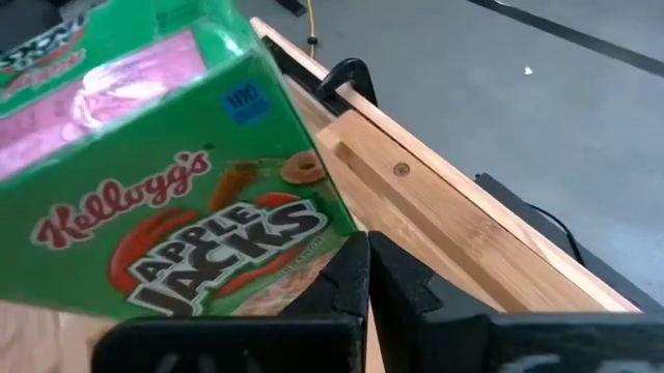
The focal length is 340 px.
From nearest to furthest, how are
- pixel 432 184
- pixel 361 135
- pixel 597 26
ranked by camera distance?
pixel 432 184
pixel 361 135
pixel 597 26

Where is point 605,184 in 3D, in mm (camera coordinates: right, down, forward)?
(921, -5, 1148)

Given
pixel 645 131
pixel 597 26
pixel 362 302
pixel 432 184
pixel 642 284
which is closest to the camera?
pixel 362 302

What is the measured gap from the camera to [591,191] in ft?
3.768

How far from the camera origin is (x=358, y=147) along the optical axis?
0.622ft

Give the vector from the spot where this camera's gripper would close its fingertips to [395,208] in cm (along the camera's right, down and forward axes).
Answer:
(1.8, -0.7, 5.8)

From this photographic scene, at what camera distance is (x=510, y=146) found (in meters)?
1.318

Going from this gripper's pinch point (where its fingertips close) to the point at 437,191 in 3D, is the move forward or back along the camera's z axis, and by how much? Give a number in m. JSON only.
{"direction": "forward", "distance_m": 0.056}

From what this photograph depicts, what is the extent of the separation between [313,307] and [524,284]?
11.0 cm

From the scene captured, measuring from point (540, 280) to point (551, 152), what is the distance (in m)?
1.351

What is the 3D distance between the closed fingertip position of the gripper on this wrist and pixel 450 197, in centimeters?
7.0

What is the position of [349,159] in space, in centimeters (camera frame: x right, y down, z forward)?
(0.6, -1.5, 18.8)

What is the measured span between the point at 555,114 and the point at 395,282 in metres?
1.568

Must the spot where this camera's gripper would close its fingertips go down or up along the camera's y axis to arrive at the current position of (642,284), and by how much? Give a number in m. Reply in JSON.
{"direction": "down", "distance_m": 0.269}

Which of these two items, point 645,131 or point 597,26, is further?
point 597,26

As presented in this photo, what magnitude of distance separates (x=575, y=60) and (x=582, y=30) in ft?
0.692

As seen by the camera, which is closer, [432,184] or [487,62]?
[432,184]

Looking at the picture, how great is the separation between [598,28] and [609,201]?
36.14 inches

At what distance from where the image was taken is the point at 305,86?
1.578 ft

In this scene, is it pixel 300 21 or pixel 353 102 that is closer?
pixel 353 102

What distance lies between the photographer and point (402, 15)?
1.956m

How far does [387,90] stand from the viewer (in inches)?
65.27

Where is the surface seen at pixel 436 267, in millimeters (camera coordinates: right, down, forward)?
(43, 36, 147)

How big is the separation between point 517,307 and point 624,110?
61.97 inches

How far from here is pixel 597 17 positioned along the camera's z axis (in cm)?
156.1

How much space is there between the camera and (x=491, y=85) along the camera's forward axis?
1.511 metres

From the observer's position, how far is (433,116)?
4.915 feet
